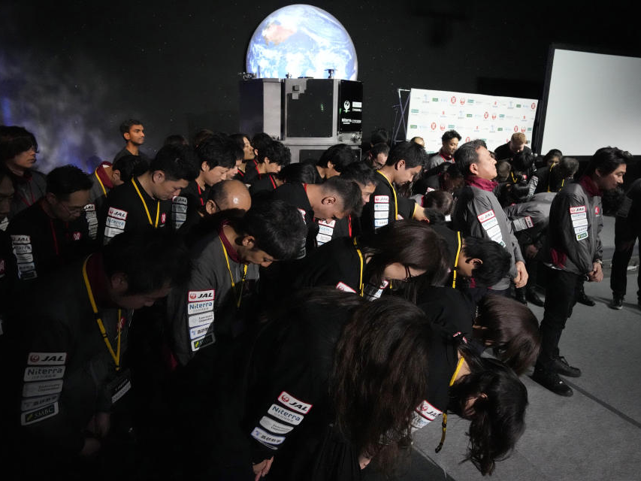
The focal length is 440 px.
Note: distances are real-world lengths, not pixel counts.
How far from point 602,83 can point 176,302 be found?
30.0ft

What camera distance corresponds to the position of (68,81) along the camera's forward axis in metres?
5.12

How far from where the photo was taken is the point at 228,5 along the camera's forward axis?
230 inches

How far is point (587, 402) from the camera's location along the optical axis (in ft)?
9.08

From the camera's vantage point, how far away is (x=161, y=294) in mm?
1365

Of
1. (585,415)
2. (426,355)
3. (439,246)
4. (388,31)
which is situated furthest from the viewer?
(388,31)

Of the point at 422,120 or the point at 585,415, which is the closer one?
the point at 585,415

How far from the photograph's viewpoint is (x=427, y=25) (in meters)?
7.34

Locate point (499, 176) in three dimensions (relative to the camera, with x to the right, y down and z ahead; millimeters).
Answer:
(1976, -701, 4813)

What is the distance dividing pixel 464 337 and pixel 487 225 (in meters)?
1.19

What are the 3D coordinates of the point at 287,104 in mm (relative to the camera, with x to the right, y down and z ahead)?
(-343, -1424, 4613)

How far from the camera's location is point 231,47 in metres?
5.98

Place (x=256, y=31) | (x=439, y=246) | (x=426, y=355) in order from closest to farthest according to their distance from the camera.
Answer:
(x=426, y=355) < (x=439, y=246) < (x=256, y=31)

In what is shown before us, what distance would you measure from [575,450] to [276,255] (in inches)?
78.1

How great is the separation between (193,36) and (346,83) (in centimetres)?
237

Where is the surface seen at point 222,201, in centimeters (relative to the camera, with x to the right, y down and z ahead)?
(-49, -20, 222)

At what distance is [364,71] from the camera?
699cm

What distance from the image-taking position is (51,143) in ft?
17.0

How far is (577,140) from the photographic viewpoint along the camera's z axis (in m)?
8.21

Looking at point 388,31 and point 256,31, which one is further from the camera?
point 388,31

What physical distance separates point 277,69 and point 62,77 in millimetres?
2506

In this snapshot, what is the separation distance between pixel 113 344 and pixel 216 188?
0.97 m

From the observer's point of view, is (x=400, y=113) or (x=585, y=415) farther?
(x=400, y=113)
